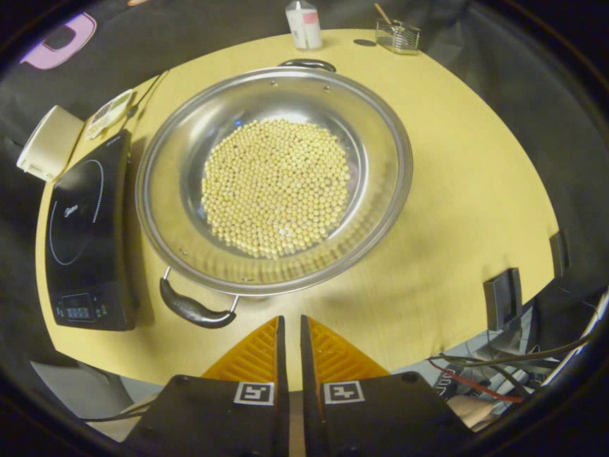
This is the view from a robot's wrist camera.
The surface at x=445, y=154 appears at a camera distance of 248 mm.
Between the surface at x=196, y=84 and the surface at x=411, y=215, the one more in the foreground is the surface at x=411, y=215.
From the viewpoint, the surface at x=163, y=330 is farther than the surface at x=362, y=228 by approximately 37 mm.
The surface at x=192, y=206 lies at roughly 255 mm from the camera.
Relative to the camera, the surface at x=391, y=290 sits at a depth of 212 mm.
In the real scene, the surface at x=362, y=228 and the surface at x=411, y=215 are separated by 86 mm, point to point.
